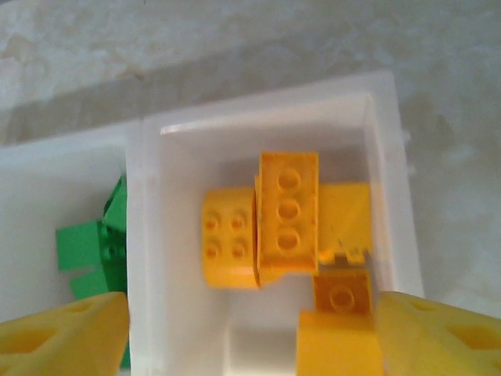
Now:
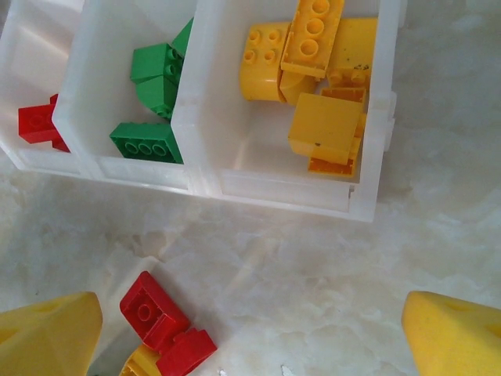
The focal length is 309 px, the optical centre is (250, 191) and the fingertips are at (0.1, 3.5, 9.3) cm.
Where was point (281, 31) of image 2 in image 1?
[245, 213]
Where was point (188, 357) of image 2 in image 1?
out of view
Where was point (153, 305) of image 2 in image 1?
out of view
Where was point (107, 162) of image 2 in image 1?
out of view
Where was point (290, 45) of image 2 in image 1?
[263, 240]
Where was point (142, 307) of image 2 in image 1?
out of view
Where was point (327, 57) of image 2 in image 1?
[314, 248]
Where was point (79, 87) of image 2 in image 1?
out of view
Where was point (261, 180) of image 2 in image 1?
out of view
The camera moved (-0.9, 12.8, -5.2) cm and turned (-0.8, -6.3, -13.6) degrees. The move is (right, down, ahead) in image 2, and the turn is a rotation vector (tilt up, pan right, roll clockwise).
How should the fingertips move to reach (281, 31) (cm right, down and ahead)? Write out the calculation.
Same point in image 1: (245, 213)
Lens distortion: small
Corrected for the turn = (245, 213) rotated by (0.8, 6.3, 13.6) degrees = (274, 211)
Disparity in y = 211 - 31 = 180 px
Pixels from centre = 211 - 191 = 20 px
Depth = (focal length × move down - pixels from centre × move ahead) / disparity = (309 × 12.8 - 20 × (-5.2)) / 180 = (3955.2 - (-104)) / 180 = 4059.2 / 180 = 22.6 cm
Right of the camera = (x - centre x) × depth / focal length = (281 - 250) × 22.6 / 309 = 2.3 cm
Down from the camera = (y - centre y) × depth / focal length = (31 - 191) × 22.6 / 309 = -11.7 cm
Offset = (right, down, depth) - fingertips = (2.3, -11.7, 22.6) - (0.1, 3.5, 9.3) = (2.2, -15.2, 13.3) cm
Is that point where the fingertips would close? no
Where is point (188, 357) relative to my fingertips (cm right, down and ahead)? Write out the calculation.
Same point in image 1: out of view, so can't triangulate
Estimated depth ≈ 22.0 cm
Right of the camera = (x - centre x) × depth / focal length = (188 - 250) × 22.0 / 309 = -4.4 cm
Down from the camera = (y - centre y) × depth / focal length = (357 - 191) × 22.0 / 309 = 11.8 cm
Offset = (right, down, depth) - fingertips = (-4.4, 11.8, 22.0) - (0.1, 3.5, 9.3) = (-4.5, 8.3, 12.7) cm
Is that point where the fingertips would close? no
